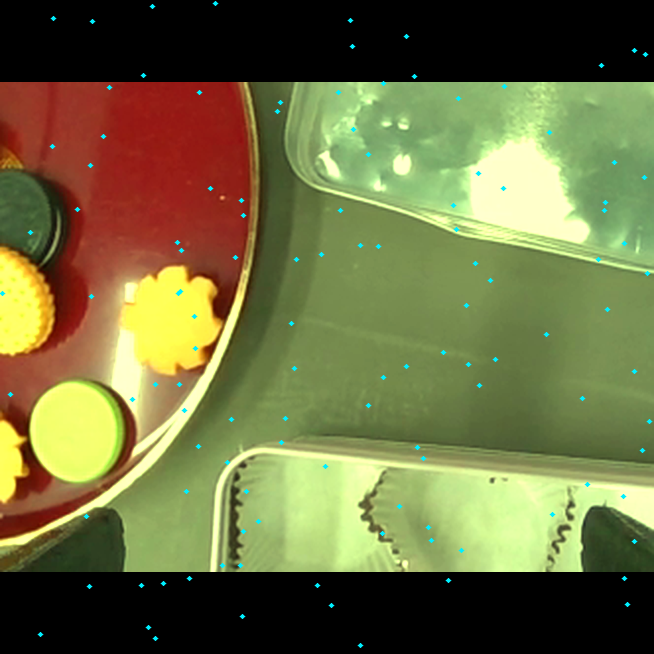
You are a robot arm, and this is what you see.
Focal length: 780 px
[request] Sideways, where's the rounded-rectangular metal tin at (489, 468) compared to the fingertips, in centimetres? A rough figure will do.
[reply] right: 4 cm
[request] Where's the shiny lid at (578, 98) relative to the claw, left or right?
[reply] right
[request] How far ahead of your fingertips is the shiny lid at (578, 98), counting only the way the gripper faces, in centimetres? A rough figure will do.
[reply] roughly 20 cm
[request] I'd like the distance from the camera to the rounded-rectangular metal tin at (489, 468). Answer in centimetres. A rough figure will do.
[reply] roughly 26 cm
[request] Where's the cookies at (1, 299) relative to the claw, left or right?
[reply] left
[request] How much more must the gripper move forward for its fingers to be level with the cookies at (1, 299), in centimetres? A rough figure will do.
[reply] roughly 17 cm
